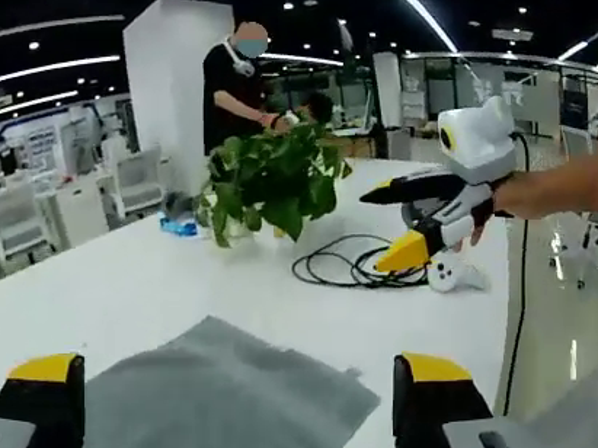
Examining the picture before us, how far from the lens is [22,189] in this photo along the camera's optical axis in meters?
1.759

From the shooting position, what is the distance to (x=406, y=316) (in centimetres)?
50.8

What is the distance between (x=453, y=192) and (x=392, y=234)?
0.504m

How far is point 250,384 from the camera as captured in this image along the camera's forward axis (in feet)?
1.285

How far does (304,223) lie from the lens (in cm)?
94.1

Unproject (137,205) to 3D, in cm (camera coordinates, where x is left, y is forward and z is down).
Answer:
(142.3, 246.8, -16.1)

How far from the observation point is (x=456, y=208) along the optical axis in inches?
10.01

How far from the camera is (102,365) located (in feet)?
1.322

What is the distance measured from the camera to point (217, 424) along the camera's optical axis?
327mm

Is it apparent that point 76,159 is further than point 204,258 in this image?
Yes

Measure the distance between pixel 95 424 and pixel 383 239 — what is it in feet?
2.439

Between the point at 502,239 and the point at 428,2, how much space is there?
184.87 inches

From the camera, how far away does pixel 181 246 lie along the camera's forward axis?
2.784 ft

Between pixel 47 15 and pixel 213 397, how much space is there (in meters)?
4.062

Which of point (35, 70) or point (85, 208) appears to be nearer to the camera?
point (85, 208)

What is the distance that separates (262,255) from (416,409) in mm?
706

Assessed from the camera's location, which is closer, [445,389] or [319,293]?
[445,389]

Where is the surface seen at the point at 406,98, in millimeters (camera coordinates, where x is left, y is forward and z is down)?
(-2426, 6061, -2689)

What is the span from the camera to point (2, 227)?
159.9cm

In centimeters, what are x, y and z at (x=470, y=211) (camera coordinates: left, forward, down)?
(-15.7, 24.8, -1.0)

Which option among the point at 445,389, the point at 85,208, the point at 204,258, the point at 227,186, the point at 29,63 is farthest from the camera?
the point at 29,63

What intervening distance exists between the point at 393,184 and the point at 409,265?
13.2 cm

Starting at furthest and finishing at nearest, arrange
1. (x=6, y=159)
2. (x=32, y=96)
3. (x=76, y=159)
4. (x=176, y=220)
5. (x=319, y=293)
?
(x=32, y=96), (x=6, y=159), (x=76, y=159), (x=176, y=220), (x=319, y=293)
